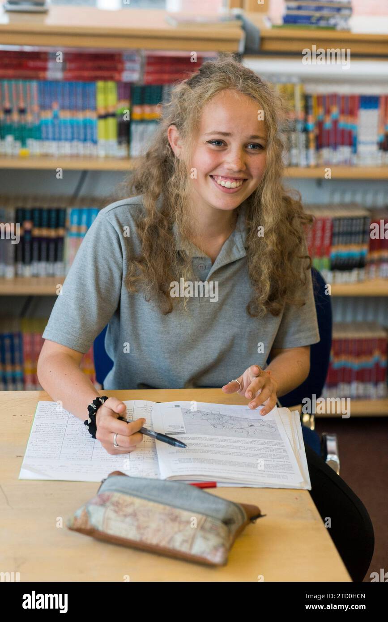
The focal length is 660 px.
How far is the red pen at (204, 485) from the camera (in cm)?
96.4
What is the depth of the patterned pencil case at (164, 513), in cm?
82.2
